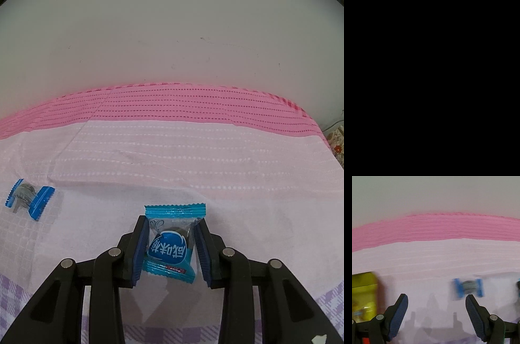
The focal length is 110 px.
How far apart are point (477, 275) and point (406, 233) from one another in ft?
0.742

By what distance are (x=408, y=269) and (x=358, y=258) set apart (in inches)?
6.35

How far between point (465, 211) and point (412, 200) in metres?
0.208

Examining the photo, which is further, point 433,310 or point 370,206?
point 370,206

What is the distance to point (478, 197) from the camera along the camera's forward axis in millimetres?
342

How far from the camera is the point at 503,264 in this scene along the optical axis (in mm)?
249

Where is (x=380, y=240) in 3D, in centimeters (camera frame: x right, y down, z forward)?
(-16.7, -6.0, 29.5)

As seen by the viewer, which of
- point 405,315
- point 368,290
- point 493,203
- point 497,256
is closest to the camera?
point 405,315

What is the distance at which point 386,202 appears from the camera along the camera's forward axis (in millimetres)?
316

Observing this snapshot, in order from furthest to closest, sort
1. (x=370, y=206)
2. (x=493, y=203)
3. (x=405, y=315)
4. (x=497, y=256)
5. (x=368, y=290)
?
(x=493, y=203) → (x=370, y=206) → (x=497, y=256) → (x=368, y=290) → (x=405, y=315)

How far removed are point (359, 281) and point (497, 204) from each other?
1.753 feet

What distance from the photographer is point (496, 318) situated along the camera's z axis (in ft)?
0.215

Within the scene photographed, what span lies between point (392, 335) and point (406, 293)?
143 millimetres

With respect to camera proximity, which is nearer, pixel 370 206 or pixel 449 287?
pixel 449 287

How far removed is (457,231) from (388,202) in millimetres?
259

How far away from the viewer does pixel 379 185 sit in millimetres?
261

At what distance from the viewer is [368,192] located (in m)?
0.267

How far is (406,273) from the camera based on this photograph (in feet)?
0.754

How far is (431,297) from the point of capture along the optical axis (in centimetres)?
19.8

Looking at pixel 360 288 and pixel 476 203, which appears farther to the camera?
pixel 476 203

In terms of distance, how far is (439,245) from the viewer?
283mm

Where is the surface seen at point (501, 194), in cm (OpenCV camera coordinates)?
(26.5, -27.5, 32.4)

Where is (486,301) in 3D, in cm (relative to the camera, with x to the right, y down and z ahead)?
(10.4, 8.3, 19.0)
